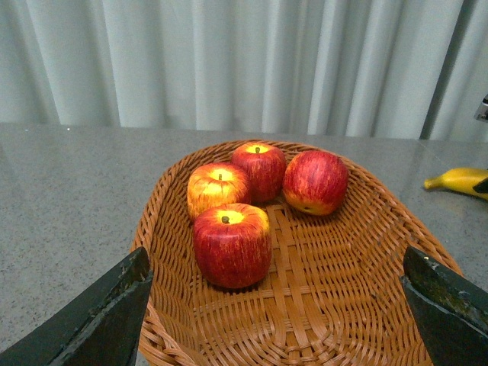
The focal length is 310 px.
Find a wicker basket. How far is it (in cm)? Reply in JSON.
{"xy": [329, 305], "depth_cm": 25.2}
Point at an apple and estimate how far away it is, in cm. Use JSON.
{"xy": [231, 232], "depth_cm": 23.6}
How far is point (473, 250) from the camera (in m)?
0.338
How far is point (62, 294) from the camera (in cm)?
26.8
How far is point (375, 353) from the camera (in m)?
0.214
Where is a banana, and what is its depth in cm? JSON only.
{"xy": [470, 181], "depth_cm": 43.9}
